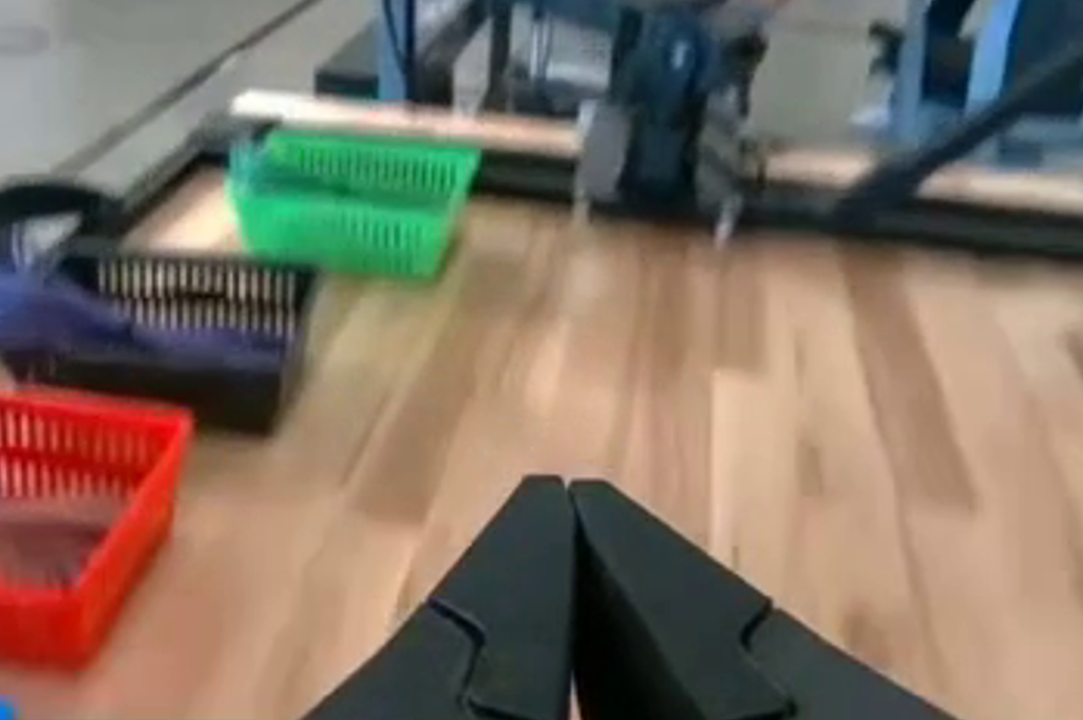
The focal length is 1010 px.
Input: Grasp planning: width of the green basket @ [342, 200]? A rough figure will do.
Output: Approx. 15 cm.
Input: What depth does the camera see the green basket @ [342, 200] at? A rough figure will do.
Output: Approx. 66 cm.
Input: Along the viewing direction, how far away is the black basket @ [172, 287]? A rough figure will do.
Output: Approx. 58 cm.
